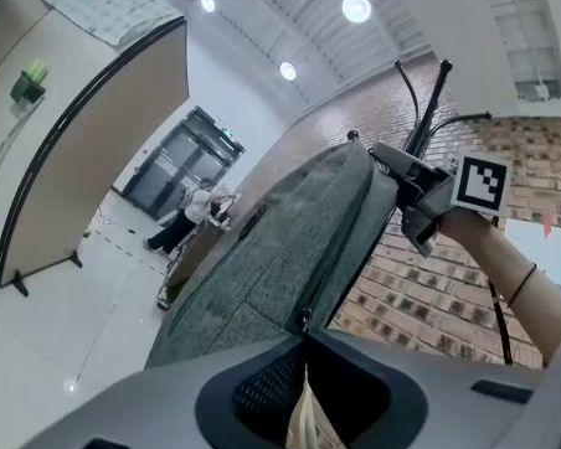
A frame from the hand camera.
Estimate how far from the lens the metal slider at (304, 323) is. No need to be exact.
0.1 m.
Estimate how far from the lens pixel (317, 88) is. No need to be exact.
4.2 m.
Estimate how far from the lens pixel (181, 187) is. No need to be exact.
4.3 m.
